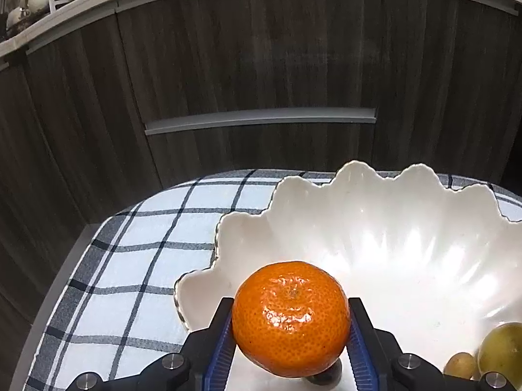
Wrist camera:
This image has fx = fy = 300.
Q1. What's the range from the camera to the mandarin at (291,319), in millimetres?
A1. 92 millimetres.

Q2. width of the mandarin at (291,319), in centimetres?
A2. The mandarin at (291,319): about 4.1 centimetres.

